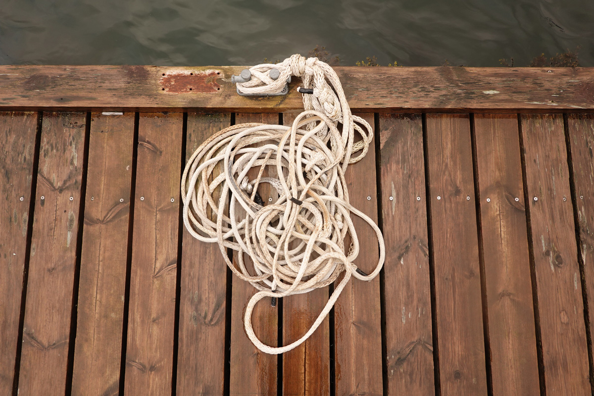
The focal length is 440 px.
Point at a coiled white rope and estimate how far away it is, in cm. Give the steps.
Location: (300, 187)
Opposite edges: (269, 351), (295, 54)
Size in the image = √((295 - 269)² + (351 - 54)²) = 298 px
True size ≈ 82.0 cm
Depth = focal length × true size / size in the image = 440 × 82.0 / 298 = 121.1 cm
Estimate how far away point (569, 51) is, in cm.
162.6
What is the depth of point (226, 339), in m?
1.227
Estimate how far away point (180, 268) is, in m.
1.250
